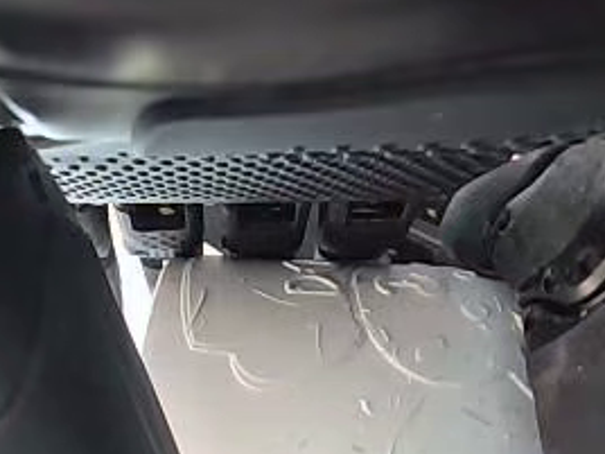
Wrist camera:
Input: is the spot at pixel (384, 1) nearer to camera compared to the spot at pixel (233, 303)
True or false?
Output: True
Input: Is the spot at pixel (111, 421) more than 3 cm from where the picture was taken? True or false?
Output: True
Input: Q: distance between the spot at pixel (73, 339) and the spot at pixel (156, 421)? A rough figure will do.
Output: They're about 2 cm apart.
